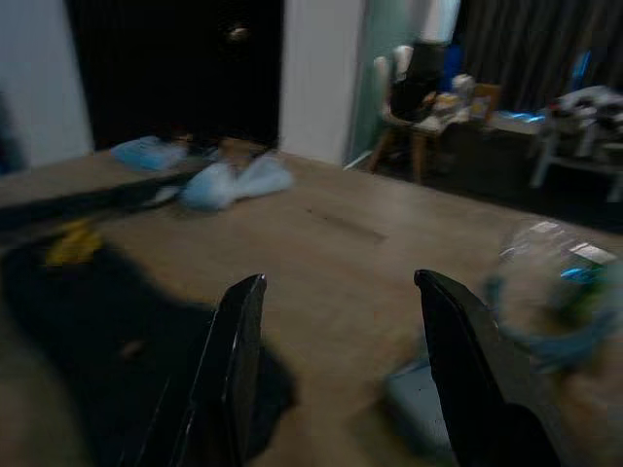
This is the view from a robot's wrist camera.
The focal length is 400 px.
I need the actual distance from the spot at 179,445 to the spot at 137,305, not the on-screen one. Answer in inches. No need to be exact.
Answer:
approx 8 in
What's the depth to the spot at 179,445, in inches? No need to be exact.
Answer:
2 in.
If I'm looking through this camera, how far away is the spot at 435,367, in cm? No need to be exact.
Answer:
9 cm, roughly.
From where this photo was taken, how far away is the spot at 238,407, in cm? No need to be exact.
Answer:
The camera is 7 cm from the spot at 238,407.
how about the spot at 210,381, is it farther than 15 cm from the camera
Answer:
Nope
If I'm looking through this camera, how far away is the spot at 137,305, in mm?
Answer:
245 mm.
